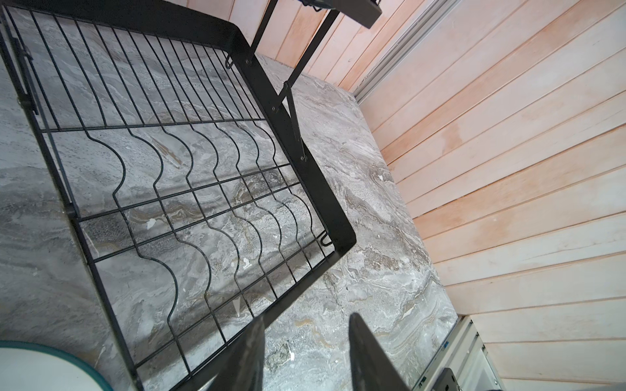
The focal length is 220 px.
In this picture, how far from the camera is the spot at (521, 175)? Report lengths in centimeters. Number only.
51.9
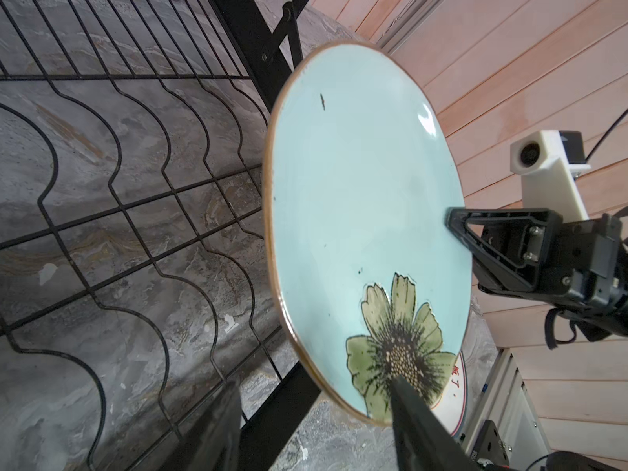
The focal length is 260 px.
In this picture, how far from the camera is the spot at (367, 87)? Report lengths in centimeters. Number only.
15.2
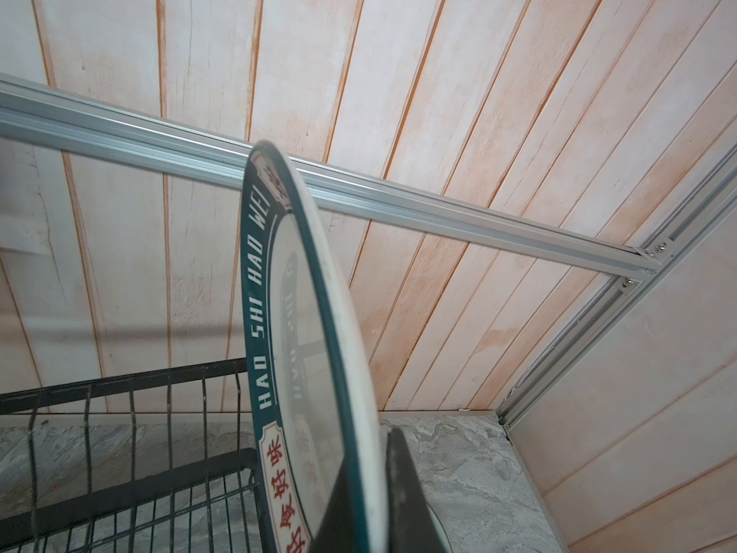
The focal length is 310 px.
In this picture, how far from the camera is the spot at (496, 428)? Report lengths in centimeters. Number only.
61.1
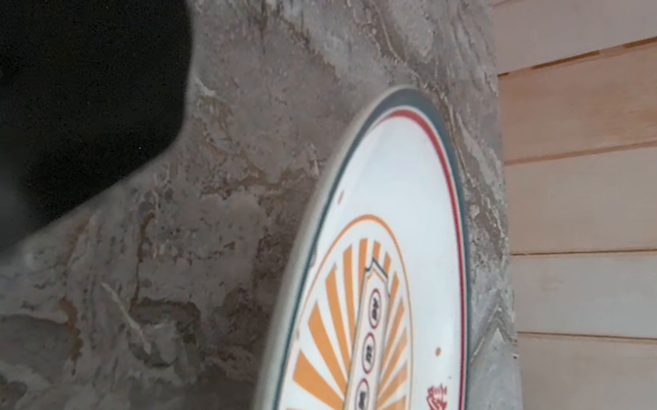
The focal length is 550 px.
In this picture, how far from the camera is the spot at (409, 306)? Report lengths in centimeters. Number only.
19.8
